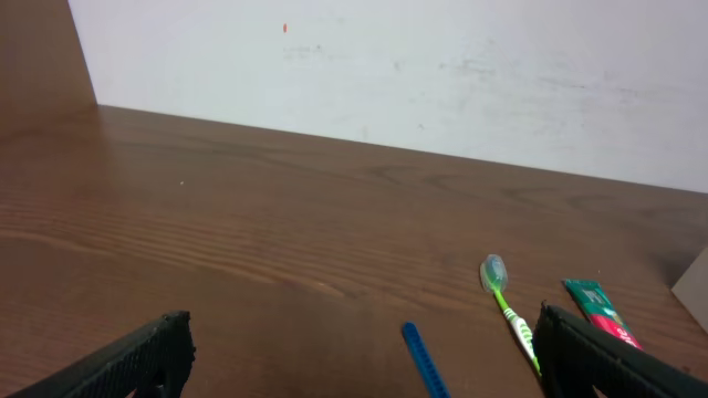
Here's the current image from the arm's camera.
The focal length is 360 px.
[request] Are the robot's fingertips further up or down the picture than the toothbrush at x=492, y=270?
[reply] down
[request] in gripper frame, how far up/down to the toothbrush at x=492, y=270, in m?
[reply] down: 0.139 m
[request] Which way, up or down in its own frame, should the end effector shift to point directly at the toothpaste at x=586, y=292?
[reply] down
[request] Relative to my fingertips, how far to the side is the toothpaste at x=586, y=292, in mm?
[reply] right: 221 mm
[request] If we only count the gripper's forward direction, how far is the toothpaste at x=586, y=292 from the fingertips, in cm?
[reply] around 19.7 cm
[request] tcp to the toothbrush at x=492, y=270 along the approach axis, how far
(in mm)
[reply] around 208 mm
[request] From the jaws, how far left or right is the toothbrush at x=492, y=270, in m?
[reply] right: 0.130 m
